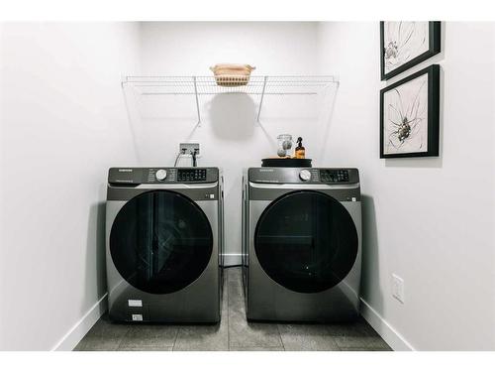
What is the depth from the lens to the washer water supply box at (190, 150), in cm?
222.9
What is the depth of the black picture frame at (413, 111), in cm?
99.2
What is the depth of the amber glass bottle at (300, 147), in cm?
194.5
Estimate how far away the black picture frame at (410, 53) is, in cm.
99.2
